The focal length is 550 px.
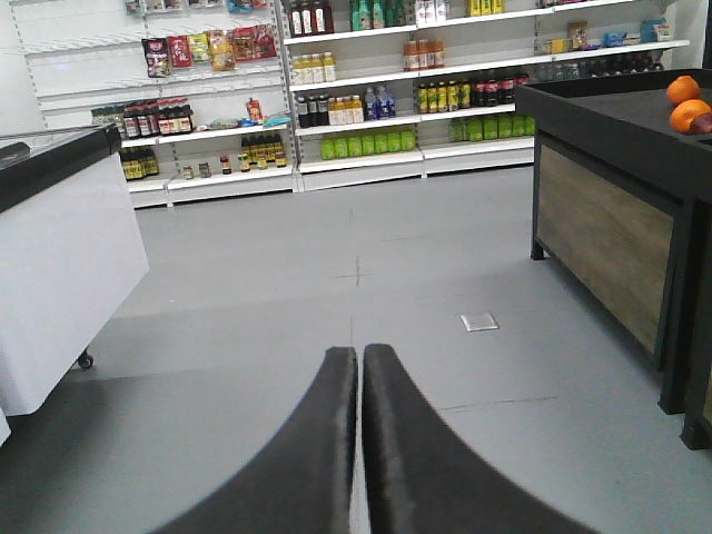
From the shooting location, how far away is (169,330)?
2.174 m

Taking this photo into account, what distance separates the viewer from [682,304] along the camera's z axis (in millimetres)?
1294

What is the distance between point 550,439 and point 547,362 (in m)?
0.350

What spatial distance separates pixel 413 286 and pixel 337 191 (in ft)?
5.301

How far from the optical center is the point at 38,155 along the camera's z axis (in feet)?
4.408

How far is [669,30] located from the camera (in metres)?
3.733

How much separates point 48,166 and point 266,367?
2.960 feet

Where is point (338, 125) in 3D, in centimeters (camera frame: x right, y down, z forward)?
(-10.1, -85.9, 378.8)

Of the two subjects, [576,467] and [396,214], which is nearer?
[576,467]

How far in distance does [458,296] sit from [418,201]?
1286mm

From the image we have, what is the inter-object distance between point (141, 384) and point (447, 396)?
1007 mm

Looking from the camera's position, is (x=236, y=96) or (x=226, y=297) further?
(x=236, y=96)

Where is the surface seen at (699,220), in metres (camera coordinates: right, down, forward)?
(0.744, -0.062, 1.192)

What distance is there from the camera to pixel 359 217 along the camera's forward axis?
10.581 feet

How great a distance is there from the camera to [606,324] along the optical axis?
186.3 centimetres

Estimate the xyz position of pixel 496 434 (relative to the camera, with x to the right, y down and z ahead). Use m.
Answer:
(0.372, 0.481, 1.435)

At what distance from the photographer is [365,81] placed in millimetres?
3711

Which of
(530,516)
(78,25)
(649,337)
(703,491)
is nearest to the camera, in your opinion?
(530,516)

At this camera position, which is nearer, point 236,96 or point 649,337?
point 649,337

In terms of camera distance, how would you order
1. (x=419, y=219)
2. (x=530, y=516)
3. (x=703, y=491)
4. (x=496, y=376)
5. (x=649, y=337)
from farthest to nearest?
(x=419, y=219) > (x=496, y=376) > (x=649, y=337) > (x=703, y=491) > (x=530, y=516)

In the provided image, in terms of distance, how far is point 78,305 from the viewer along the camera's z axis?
1.434 m

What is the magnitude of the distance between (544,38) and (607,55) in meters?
0.440

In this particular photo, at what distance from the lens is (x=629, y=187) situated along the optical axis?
1494 mm
